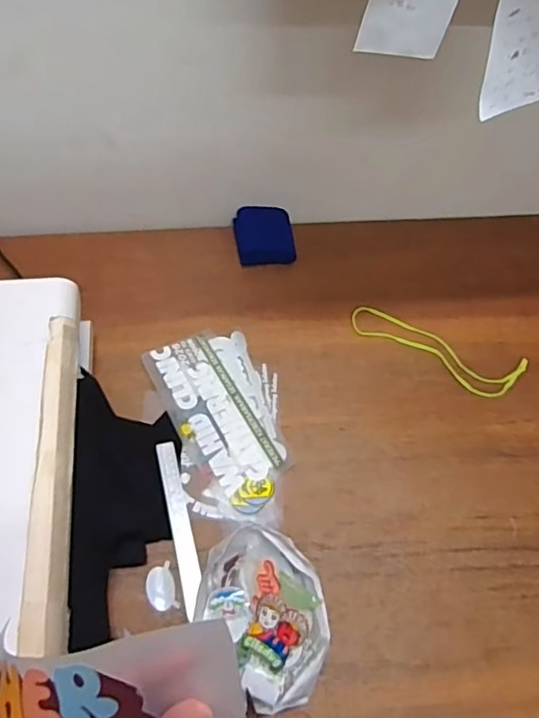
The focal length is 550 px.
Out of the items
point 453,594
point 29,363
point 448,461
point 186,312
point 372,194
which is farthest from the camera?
point 372,194

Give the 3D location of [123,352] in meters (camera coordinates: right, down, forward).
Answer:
(-0.245, -0.013, 0.923)

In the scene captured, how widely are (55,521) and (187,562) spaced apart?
8.58 inches

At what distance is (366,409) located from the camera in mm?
910

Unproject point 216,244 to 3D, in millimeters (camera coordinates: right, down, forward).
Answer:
(-107, -231, 1086)

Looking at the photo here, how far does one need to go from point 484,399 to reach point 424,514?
235mm

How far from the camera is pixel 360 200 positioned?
1.112 metres

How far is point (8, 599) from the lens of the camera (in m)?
0.590

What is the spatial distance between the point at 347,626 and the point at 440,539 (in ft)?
0.596

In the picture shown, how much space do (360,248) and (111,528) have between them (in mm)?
712

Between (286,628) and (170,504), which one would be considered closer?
(286,628)

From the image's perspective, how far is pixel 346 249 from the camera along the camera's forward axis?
1116 millimetres

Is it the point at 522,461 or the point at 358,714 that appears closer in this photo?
the point at 358,714

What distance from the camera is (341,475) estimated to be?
2.834 ft

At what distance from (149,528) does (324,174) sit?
2.378ft

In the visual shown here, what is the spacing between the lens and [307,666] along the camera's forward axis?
713 millimetres

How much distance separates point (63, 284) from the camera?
0.772m

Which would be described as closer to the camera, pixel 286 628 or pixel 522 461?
pixel 286 628

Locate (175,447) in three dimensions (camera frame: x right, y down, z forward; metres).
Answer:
(-0.143, 0.130, 0.851)

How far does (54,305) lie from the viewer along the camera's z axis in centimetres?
75.0

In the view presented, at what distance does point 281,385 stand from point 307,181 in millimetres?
437

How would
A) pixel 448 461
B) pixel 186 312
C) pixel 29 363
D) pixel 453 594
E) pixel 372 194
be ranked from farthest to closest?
pixel 372 194
pixel 186 312
pixel 448 461
pixel 453 594
pixel 29 363

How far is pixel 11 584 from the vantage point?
0.596 m
